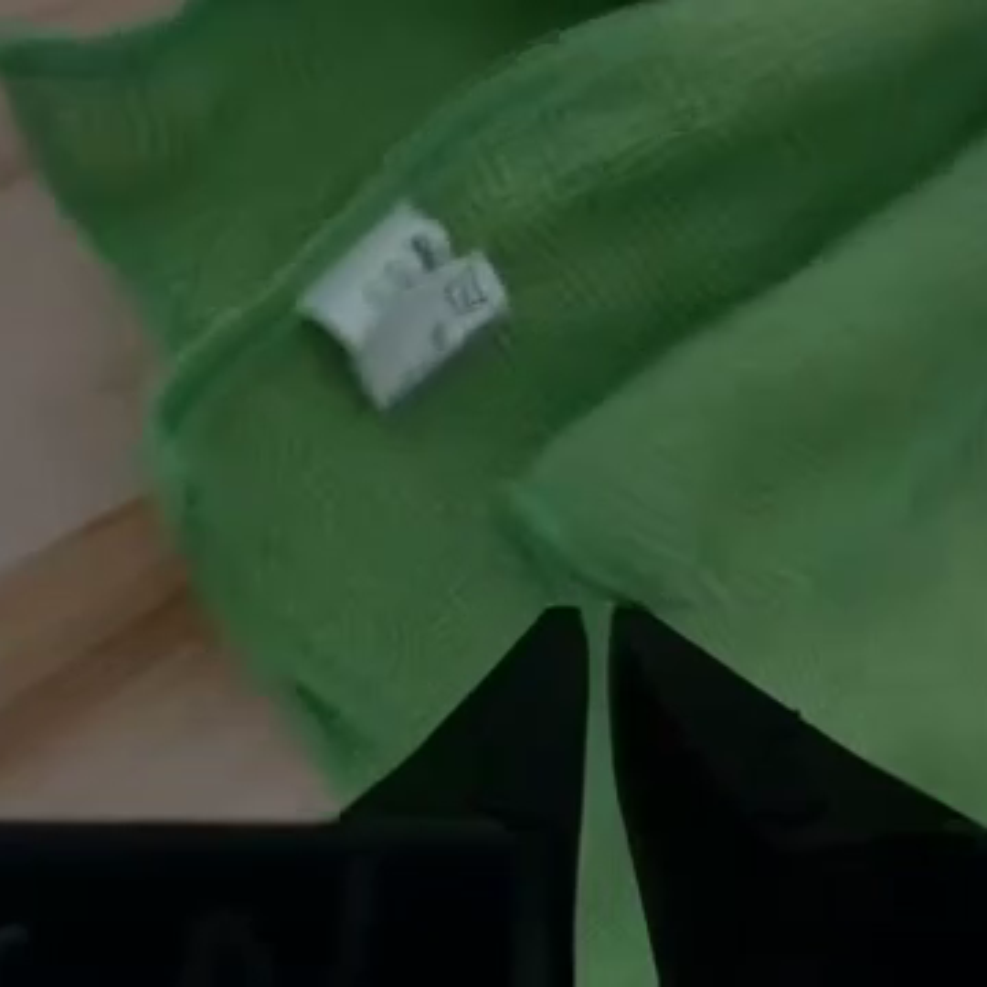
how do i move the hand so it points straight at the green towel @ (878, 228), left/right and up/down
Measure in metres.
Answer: right by 0.047 m, then up by 0.048 m
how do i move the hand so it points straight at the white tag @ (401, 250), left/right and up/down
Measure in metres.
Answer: left by 0.027 m, then up by 0.046 m
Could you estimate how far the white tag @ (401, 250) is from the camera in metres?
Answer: 0.124 m
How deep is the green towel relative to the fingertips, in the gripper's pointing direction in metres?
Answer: 0.051 m
